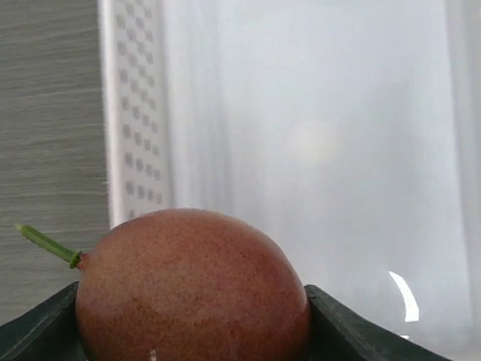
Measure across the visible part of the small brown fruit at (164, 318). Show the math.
Real span ≈ 6.2 cm
Opposite edges: (78, 329), (308, 302)
Apparent span = √((308 - 78)² + (329 - 302)²) = 232 px
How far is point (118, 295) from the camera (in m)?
0.113
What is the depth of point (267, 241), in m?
0.128
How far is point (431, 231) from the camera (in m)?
0.265
